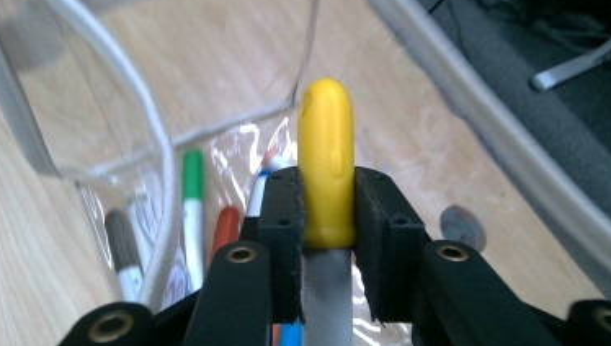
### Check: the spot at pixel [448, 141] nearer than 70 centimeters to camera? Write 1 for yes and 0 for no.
1

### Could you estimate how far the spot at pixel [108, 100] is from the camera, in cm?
It's about 30.4 centimeters away.

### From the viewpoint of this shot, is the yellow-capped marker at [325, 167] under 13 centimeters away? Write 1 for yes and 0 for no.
1

